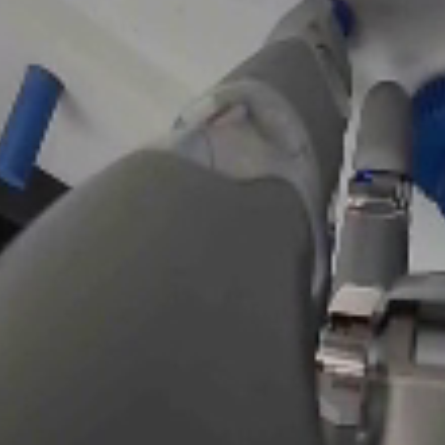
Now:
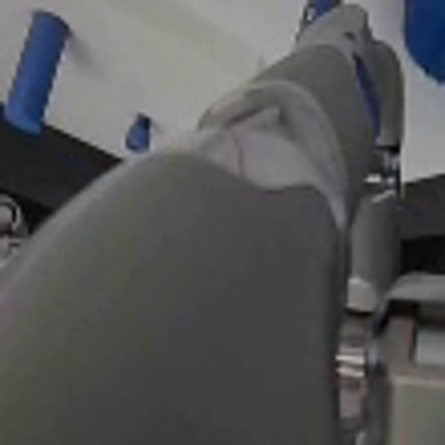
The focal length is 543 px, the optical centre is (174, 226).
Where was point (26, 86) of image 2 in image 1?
[17, 136]
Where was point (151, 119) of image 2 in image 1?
hidden
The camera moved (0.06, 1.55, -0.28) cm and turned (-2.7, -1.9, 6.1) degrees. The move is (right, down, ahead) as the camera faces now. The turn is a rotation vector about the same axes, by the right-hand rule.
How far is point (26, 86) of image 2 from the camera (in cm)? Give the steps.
Match in image 1: (17, 136)
Lens distortion: too large to triangulate
Depth by eye: about 20.2 cm
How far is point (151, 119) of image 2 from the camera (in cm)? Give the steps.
Match in image 1: hidden, so can't triangulate
Depth by eye: about 26.8 cm
